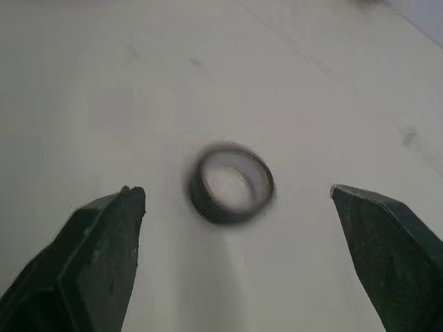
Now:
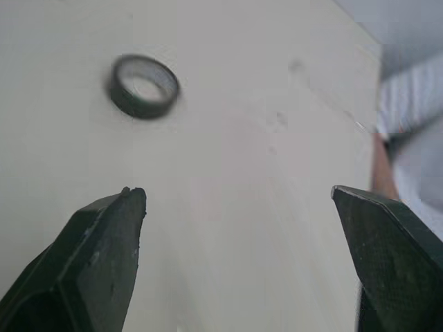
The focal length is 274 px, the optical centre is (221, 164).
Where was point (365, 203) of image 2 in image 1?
on the gripper
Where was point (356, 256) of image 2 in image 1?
on the gripper
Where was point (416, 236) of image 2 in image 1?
on the gripper
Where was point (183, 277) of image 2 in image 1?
out of view
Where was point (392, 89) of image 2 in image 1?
out of view
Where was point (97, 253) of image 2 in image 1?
on the gripper
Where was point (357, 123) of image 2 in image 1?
out of view
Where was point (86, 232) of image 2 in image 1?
on the gripper
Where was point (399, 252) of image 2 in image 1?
on the gripper
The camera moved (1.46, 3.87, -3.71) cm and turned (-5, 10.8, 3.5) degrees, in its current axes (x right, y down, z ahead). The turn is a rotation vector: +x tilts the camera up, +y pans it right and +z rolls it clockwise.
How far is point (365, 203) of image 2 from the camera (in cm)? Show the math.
Match in image 1: it moves with the camera, so can't triangulate
Estimated depth ≈ 7.9 cm
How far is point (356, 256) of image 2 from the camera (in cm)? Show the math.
Match in image 1: it moves with the camera, so can't triangulate
Estimated depth ≈ 8.4 cm
